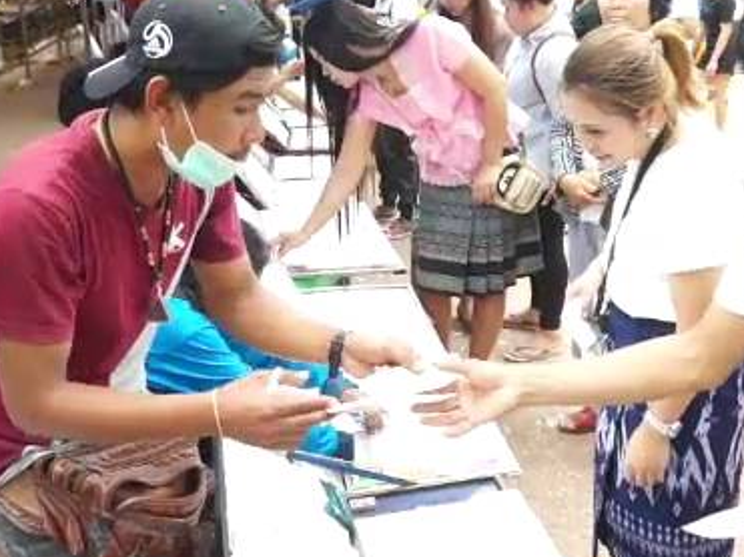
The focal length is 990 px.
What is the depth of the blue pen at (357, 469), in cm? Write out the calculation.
Opposite edges: (289, 451), (410, 486)
Physical span across the view ≈ 22.1 cm
Span in pixels = √((410 − 289)² + (486 − 451)²) = 126 px
Distance from the camera = focal length × physical span ÷ span in pixels = 990 × 22.1 ÷ 126 = 173.6 cm
